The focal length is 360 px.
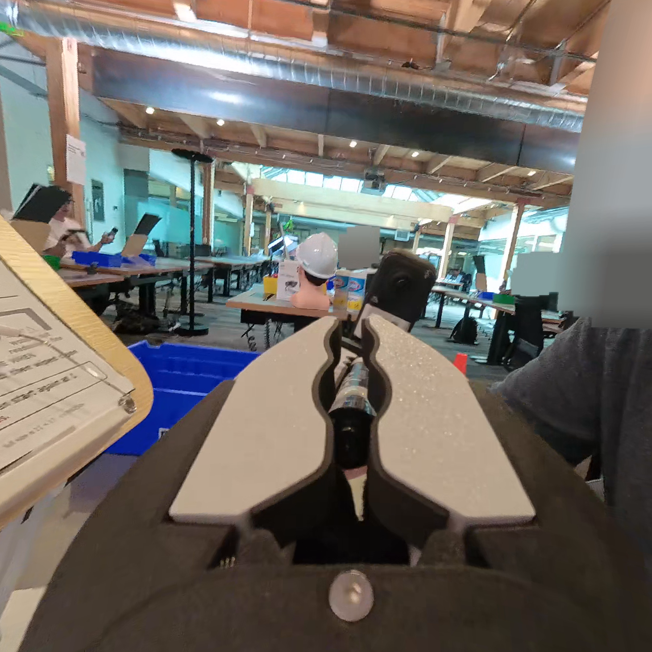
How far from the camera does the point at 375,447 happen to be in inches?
2.87

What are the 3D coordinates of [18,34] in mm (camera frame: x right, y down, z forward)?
(-3070, -2905, 4132)

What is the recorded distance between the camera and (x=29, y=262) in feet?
0.96

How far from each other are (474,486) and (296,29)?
4.64m

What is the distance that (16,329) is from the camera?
23.0 cm

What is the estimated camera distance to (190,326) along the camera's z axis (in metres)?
4.08

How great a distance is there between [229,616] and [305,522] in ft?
0.08

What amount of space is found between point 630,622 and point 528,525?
16 mm

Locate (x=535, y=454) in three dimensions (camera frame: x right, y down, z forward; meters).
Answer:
(0.044, 0.027, 0.069)

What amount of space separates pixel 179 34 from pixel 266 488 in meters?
4.38

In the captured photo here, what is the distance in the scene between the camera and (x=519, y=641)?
40mm

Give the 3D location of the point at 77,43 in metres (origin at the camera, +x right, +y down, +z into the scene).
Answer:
(-2.554, -2.913, 4.222)

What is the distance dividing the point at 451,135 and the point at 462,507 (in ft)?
15.67

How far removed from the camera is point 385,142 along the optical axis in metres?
4.15

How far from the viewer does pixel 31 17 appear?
11.568 feet

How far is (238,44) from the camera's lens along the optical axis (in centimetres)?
341.1

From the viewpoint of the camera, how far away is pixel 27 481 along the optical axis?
164 mm

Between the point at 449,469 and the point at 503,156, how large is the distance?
4938mm
